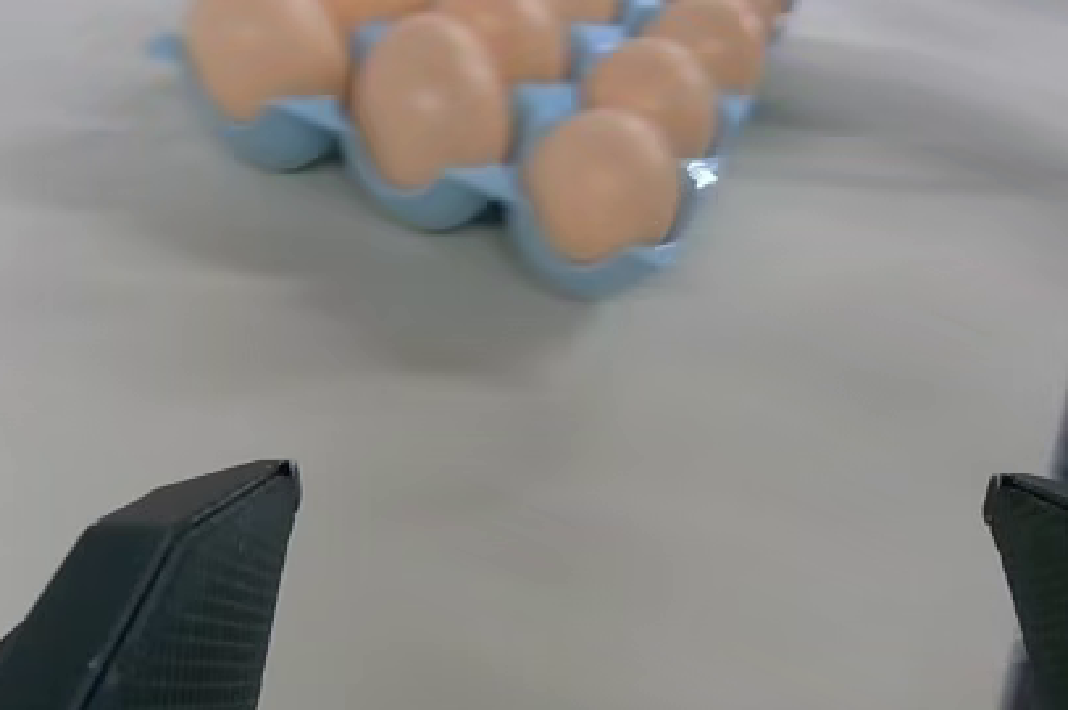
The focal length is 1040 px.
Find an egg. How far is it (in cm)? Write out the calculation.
Location: (264, 43)
Edge pixels: (191, 60), (330, 19)
Span in pixels = sqrt((330 - 191)**2 + (60 - 19)**2) = 145 px
Real span ~ 3.5 cm
Distance from the camera = focal length * real span / span in pixels = 1040 * 3.5 / 145 = 25.1 cm
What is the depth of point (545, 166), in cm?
25.6
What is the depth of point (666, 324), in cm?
26.7
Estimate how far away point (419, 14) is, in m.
0.260
